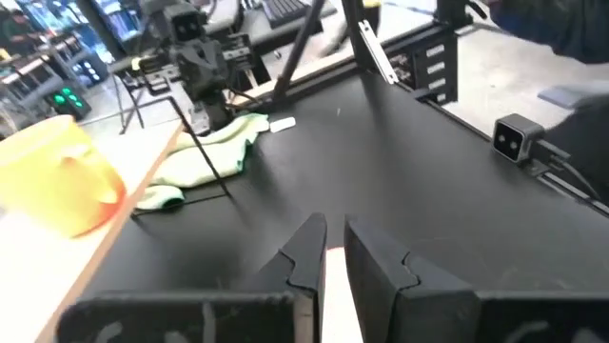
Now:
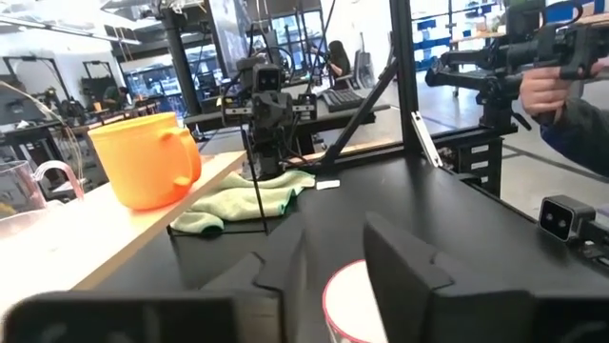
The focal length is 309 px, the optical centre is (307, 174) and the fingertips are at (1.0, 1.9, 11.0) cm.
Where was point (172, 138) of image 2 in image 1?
[75, 161]
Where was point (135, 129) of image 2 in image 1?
[24, 159]
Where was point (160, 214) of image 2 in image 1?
[104, 229]
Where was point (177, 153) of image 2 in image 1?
[88, 175]
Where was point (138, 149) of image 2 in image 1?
[39, 180]
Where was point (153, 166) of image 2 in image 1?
[68, 191]
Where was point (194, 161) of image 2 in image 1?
[112, 179]
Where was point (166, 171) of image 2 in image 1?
[84, 193]
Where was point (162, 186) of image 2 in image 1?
[88, 209]
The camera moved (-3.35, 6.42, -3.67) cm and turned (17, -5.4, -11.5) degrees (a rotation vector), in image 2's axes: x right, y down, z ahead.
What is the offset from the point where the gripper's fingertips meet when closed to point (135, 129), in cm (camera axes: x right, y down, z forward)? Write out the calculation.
In image 1: (24, 159)
Lens distortion: small
With the camera's turn undone = (24, 159) rotated by (-17, 5.4, 11.5) degrees = (72, 199)
Shift in y = 199 - 129 = 70 px
Pixels from centre = 199 - 174 = 25 px
Depth = (focal length · move down - pixels from centre · move ahead) / shift = (309 · 6.42 - 25 · (-3.67)) / 70 = (1983.78 - (-91.75)) / 70 = 2075.53 / 70 = 29.7 cm
Right of the camera ≈ -16.7 cm
Down from the camera ≈ -4.4 cm
Offset = (right, down, depth) - fingertips = (-16.7, -4.4, 29.7) - (1.0, 1.9, 11.0) = (-17.7, -6.3, 18.7) cm
Between the fingers? no
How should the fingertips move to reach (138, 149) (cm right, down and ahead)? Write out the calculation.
In image 1: (39, 180)
Lens distortion: small
With the camera's turn undone = (39, 180) rotated by (-17, 5.4, 11.5) degrees = (76, 221)
Shift in y = 221 - 149 = 72 px
Pixels from centre = 221 - 174 = 47 px
Depth = (focal length · move down - pixels from centre · move ahead) / shift = (309 · 6.42 - 47 · (-3.67)) / 72 = (1983.78 - (-172.49)) / 72 = 2156.27 / 72 = 29.9 cm
Right of the camera ≈ -16.5 cm
Down from the camera ≈ -2.5 cm
Offset = (right, down, depth) - fingertips = (-16.5, -2.5, 29.9) - (1.0, 1.9, 11.0) = (-17.5, -4.4, 18.9) cm
Between the fingers? no
